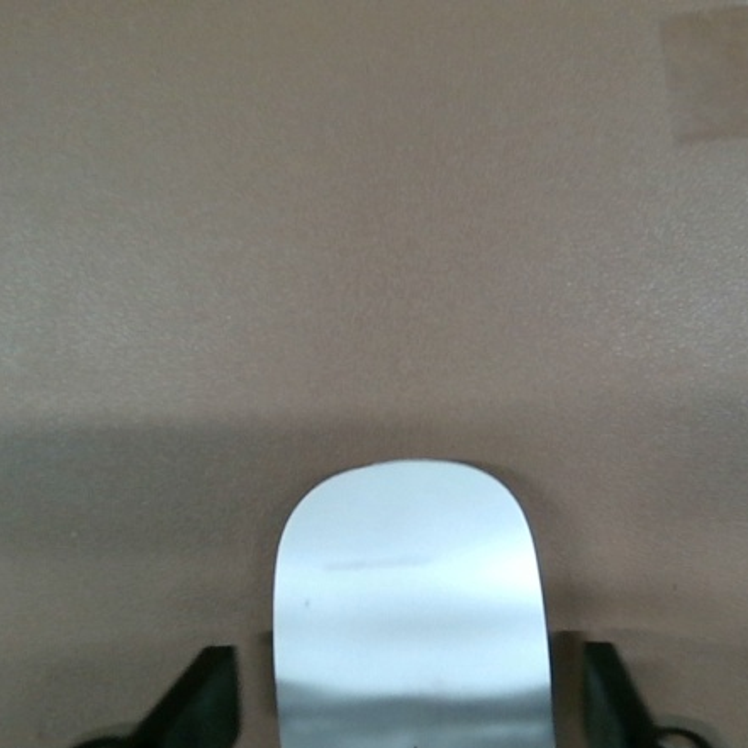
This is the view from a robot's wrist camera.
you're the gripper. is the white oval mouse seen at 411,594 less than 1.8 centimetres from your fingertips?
Nope.
